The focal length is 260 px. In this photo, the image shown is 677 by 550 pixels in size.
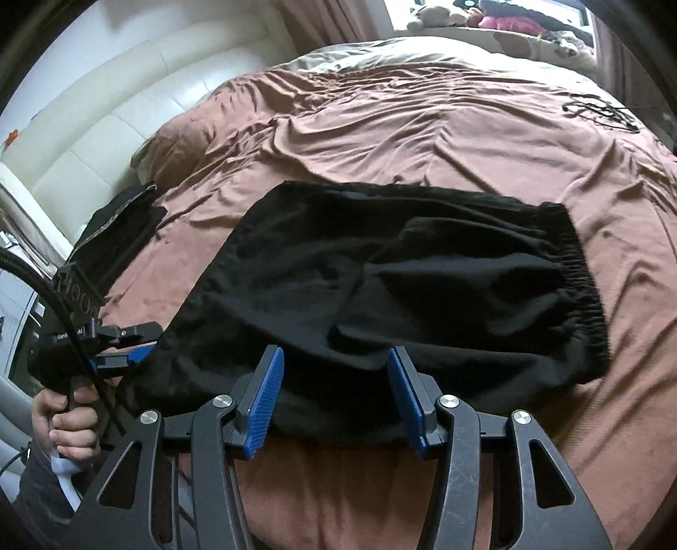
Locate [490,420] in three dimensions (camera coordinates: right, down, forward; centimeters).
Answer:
(5.0, 4.2, 6.8)

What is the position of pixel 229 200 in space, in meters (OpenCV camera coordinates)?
(-0.182, -0.149, 0.426)

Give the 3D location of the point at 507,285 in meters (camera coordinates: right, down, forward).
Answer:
(0.114, -0.001, 0.151)

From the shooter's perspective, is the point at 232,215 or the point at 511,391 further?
the point at 232,215

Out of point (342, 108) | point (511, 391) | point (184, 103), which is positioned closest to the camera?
point (511, 391)

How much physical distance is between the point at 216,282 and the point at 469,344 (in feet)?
0.776

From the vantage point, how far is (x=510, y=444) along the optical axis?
2.16 inches

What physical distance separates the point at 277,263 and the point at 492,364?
0.654 feet

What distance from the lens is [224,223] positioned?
1.265 feet

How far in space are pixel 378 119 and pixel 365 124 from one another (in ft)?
0.084

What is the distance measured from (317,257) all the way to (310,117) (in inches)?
17.87

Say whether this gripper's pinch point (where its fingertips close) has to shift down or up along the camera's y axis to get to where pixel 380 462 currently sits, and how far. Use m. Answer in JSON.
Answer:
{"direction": "down", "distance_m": 0.087}

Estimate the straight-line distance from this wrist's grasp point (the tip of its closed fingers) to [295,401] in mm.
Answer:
60

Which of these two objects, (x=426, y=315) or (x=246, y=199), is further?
(x=246, y=199)

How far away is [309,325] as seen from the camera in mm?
198

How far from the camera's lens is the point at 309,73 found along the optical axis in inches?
28.87

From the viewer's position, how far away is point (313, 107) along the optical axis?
1.978 feet

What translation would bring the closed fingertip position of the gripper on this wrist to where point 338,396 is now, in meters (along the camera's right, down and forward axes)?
(0.002, 0.032, 0.030)

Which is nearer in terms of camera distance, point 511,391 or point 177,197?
point 511,391

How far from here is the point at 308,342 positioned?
0.597ft

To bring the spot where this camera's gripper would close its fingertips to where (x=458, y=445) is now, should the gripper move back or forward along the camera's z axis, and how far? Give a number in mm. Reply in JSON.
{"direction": "back", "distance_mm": 73}

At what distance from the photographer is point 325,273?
230 millimetres

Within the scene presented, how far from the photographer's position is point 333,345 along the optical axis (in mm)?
178

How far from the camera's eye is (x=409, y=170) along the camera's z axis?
313 millimetres

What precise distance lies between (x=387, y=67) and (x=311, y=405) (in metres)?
0.880

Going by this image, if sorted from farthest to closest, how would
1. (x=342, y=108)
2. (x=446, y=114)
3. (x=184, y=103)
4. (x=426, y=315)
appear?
(x=184, y=103)
(x=342, y=108)
(x=446, y=114)
(x=426, y=315)

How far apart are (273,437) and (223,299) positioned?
0.133 m
